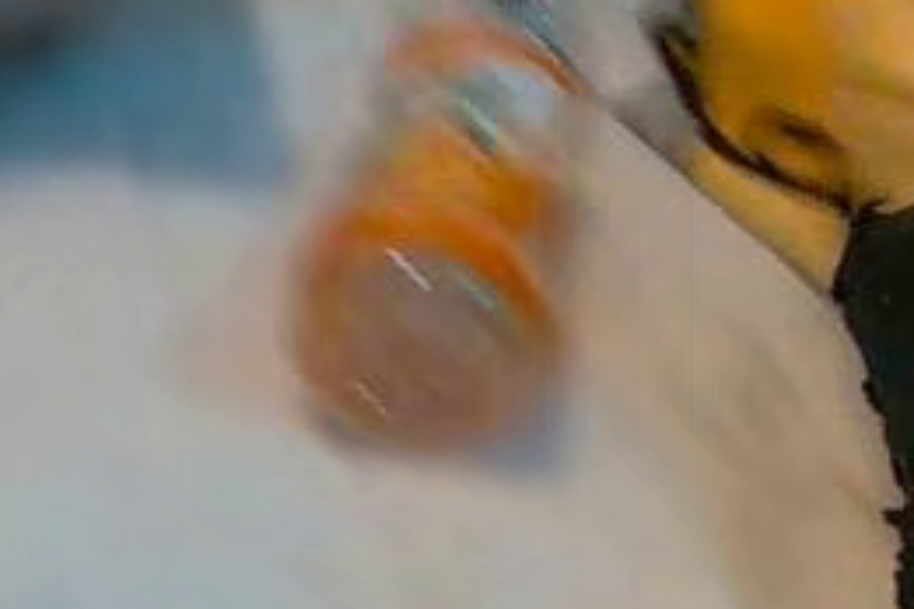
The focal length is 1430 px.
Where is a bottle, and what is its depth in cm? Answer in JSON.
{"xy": [425, 327], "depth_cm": 30.4}
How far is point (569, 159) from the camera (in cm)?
35.2
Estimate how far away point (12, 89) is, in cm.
43.0
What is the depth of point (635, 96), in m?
0.412
